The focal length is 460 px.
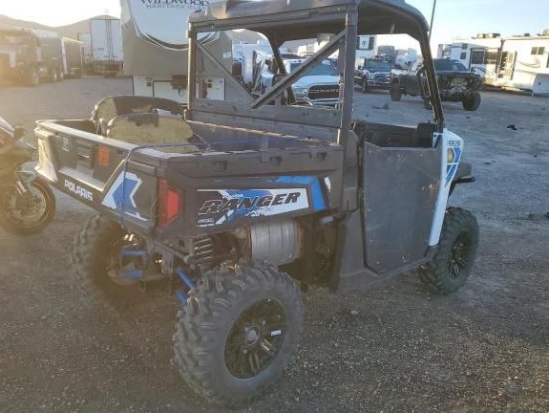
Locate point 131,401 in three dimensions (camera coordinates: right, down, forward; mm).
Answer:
(-828, 1122, 2655)

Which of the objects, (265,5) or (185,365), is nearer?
(185,365)

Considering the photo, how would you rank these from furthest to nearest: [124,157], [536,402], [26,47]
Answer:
1. [26,47]
2. [536,402]
3. [124,157]

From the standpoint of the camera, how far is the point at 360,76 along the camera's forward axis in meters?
24.7

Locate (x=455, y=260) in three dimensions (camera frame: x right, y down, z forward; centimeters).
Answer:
(167, 50, 429)

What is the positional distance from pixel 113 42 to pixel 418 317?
31.2 metres

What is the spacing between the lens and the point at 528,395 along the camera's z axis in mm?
2900

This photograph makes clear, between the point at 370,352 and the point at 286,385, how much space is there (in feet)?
2.37

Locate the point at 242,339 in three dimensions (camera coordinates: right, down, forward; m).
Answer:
(-0.19, 0.77, 2.65)

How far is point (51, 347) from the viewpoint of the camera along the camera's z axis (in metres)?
3.09

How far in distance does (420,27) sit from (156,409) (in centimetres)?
304

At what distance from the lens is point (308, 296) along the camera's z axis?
3964 mm

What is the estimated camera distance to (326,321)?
3.61 meters

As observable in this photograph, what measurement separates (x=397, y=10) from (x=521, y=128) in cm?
1375

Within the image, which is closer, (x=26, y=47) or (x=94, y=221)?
(x=94, y=221)

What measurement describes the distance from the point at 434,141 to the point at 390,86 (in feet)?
66.9

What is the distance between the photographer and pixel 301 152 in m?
2.58

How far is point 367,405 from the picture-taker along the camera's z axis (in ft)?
8.94

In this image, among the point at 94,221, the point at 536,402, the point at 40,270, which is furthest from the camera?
the point at 40,270

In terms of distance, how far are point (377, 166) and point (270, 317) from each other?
1.20m

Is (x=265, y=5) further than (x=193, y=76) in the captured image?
No

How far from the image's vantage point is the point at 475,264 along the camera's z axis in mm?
4856

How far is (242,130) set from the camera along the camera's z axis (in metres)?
3.45
